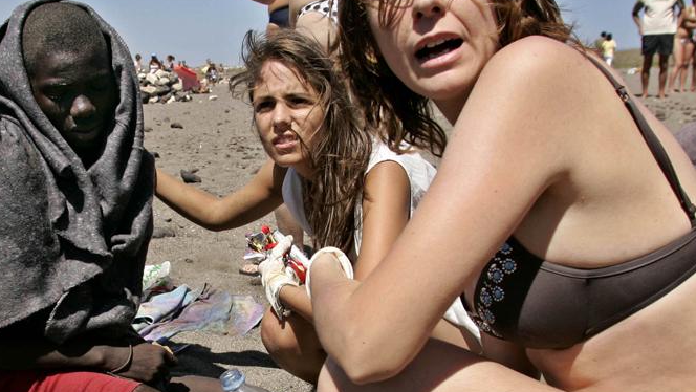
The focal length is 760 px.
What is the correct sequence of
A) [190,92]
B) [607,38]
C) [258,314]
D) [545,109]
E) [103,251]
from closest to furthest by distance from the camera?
[545,109], [103,251], [258,314], [190,92], [607,38]

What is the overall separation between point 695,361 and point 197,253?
11.4 feet

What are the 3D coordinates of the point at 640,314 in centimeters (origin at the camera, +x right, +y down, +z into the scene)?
(58, 23, 154)

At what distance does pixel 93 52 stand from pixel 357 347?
1403 mm

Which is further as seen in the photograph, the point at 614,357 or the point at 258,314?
the point at 258,314

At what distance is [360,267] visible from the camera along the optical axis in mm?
2215

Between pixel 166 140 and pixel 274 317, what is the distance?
7.09 metres

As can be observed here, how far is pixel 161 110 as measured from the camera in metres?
14.2

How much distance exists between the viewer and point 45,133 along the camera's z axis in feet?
7.54

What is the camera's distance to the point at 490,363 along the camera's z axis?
1.67 metres

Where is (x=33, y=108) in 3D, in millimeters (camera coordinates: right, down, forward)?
(-961, -267, 2266)

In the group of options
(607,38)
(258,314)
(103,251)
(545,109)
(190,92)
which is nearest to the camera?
(545,109)

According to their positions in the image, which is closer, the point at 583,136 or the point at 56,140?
the point at 583,136

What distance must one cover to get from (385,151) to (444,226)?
990mm

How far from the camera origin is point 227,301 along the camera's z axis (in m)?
3.75

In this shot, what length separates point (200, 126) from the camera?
11.1 meters

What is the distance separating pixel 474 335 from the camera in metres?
2.33

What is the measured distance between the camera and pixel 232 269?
4.36 metres

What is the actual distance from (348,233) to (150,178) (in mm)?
731

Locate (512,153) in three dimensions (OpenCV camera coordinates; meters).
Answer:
(0.30, -0.08, 1.43)

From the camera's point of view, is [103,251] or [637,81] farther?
[637,81]

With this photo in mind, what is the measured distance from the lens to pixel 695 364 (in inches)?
60.8

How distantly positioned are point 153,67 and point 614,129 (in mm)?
19415
